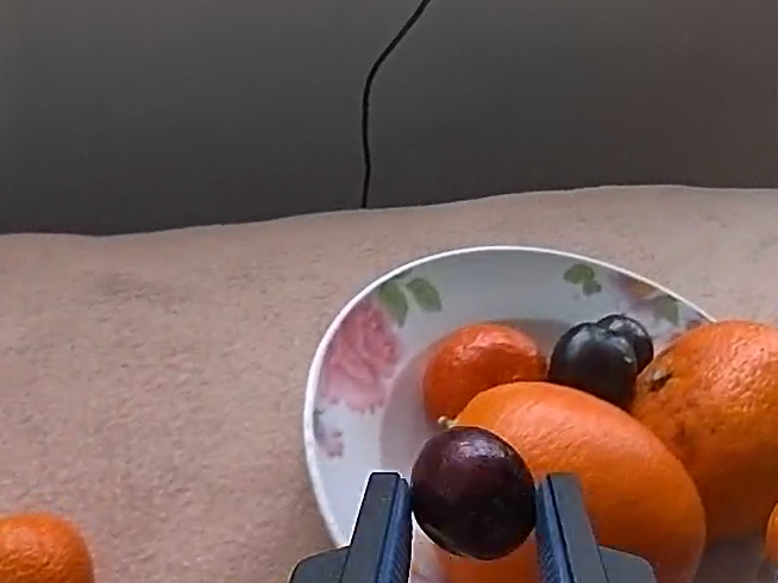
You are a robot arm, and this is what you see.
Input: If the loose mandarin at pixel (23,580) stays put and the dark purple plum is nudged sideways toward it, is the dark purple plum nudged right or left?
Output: left
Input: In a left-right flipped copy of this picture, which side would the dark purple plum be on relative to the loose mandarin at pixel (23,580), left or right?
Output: left
